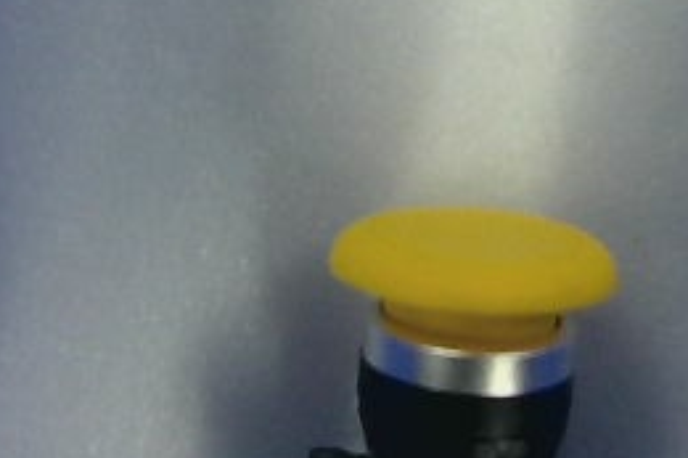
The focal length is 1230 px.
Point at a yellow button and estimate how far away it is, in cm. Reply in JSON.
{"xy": [459, 276], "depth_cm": 16.9}
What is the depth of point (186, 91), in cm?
19.5
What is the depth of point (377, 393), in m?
0.170
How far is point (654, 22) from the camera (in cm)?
19.7
